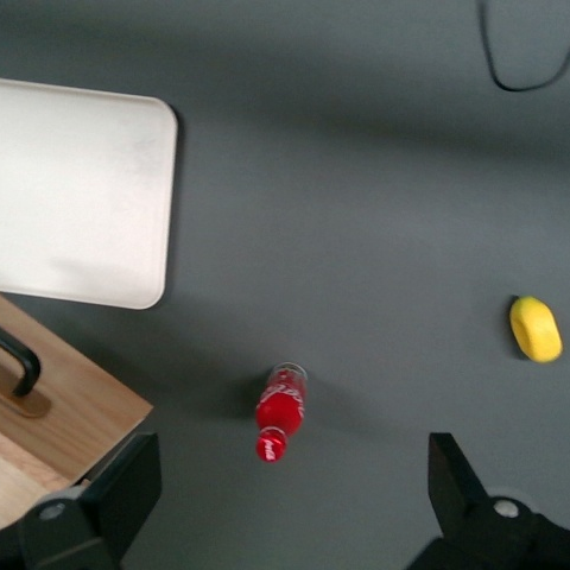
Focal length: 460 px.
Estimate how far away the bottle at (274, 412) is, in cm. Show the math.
Real size ≈ 5.2 cm
Edge pixels: (255, 411), (303, 414)
Size in the image = √((303 - 255)² + (414 - 411)²) = 48 px
Distance from the camera = focal length · real size / size in the image = 460 · 5.2 / 48 = 49.8 cm
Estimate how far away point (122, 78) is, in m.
0.570
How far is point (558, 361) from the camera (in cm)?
61.3
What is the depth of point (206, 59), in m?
0.566
